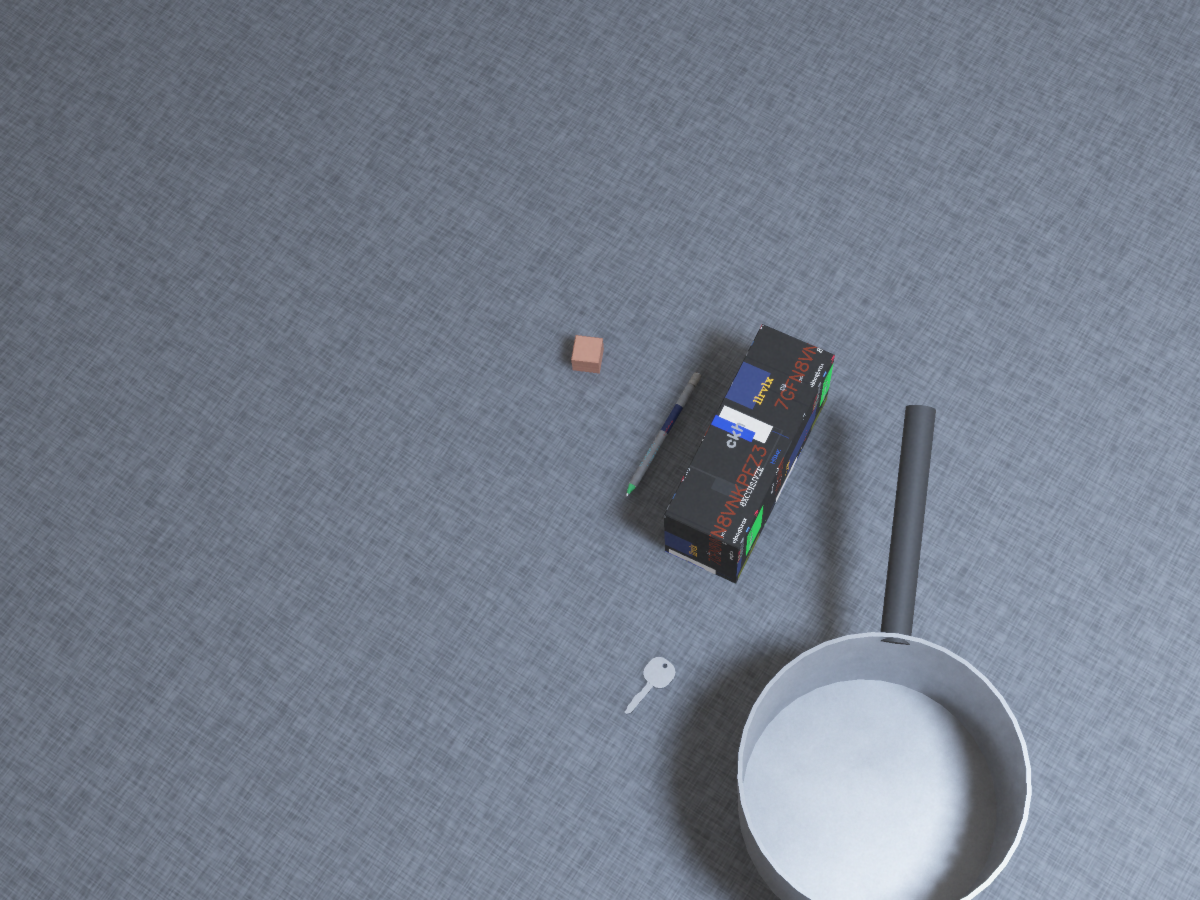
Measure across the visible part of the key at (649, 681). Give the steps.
Physical size ≈ 4.1 cm
Endpoints: (631, 701), (669, 662)
Size in the image = √((669 - 631)² + (701 - 662)²) = 54 px
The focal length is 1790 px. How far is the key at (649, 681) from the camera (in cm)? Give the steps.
Distance = focal length · physical size / size in the image = 1790 · 4.1 / 54 = 135.9 cm
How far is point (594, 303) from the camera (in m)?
1.498
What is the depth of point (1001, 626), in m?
1.380
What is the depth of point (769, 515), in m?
1.420
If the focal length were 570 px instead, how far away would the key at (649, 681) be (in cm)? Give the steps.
Distance = focal length · physical size / size in the image = 570 · 4.1 / 54 = 43.3 cm
